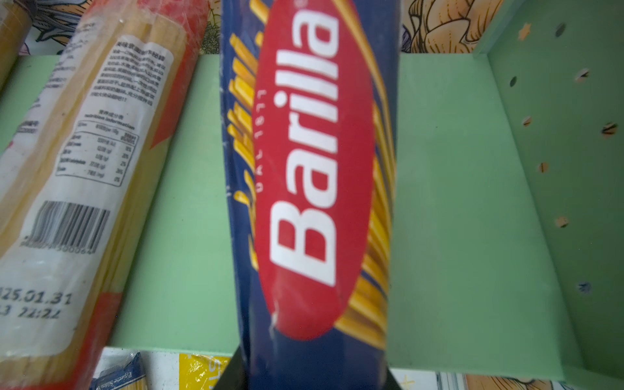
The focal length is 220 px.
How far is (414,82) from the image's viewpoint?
15.8 centimetres

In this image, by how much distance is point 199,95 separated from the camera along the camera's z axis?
159 millimetres

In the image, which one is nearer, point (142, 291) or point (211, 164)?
point (142, 291)

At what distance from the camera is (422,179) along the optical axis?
134 millimetres

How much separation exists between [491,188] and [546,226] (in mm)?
31

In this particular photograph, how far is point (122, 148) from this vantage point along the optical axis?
4.58 inches

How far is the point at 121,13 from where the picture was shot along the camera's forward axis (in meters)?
0.144

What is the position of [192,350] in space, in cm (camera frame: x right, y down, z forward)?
(-5.6, 6.6, 10.8)

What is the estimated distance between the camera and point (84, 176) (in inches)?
4.16

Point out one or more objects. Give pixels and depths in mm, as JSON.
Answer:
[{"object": "dark blue Barilla pack", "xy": [314, 188], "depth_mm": 56}]

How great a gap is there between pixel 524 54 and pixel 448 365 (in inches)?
6.85

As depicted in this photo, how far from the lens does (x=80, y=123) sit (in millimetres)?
114

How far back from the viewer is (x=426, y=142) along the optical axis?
14.2cm

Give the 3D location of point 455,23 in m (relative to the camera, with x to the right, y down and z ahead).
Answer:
(0.141, -0.162, 0.206)

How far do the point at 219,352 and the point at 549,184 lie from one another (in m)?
0.192

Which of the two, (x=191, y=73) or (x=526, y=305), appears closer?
(x=526, y=305)

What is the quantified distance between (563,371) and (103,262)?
0.719 ft
